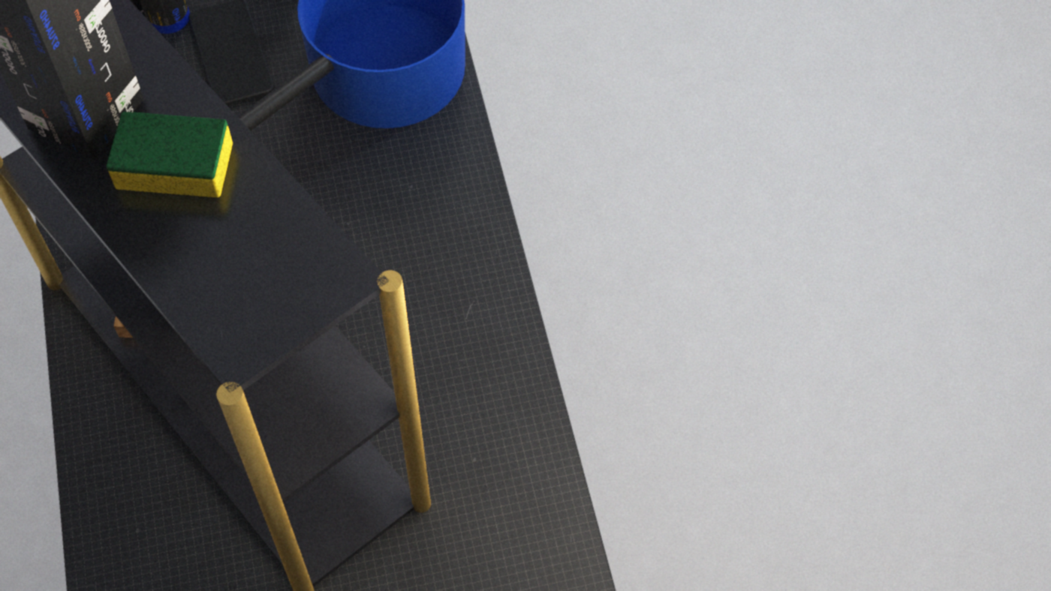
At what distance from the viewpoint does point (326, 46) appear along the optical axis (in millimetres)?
1914

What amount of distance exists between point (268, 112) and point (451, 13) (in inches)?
12.16

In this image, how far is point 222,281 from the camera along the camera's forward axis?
1.198 metres

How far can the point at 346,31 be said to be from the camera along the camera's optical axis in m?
1.926

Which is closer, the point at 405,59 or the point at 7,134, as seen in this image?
the point at 405,59

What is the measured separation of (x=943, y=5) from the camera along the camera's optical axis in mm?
3026

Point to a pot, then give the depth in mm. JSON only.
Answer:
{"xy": [376, 48], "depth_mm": 1913}

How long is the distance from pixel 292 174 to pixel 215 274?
635 mm

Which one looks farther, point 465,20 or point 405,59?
point 465,20

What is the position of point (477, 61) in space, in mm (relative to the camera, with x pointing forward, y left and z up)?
(2948, 95, 457)

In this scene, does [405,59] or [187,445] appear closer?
[187,445]

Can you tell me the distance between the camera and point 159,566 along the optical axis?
5.173 ft

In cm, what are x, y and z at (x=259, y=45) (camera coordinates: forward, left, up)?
(190.9, 33.7, 31.7)

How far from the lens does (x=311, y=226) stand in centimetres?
122.4

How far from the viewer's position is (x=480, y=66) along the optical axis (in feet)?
9.654

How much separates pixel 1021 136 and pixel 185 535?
1905 millimetres

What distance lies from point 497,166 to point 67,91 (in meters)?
0.730

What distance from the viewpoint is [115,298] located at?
1458 mm
